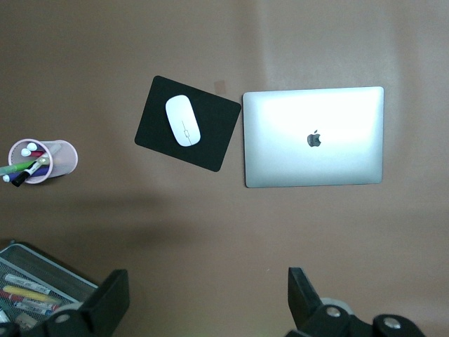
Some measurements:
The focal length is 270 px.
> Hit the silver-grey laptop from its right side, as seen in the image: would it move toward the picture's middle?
Yes.
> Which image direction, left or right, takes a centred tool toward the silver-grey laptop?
Right.
